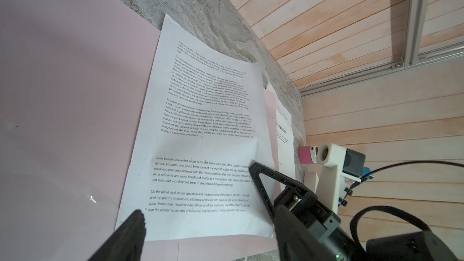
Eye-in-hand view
If horizontal pixel positions are counted from the image's left edge, is the pink folder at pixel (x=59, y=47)'s value larger or smaller than the gripper's?
smaller
Would the centre of the photo get closer to the pink folder if the pink folder were nudged slightly leftward?
no
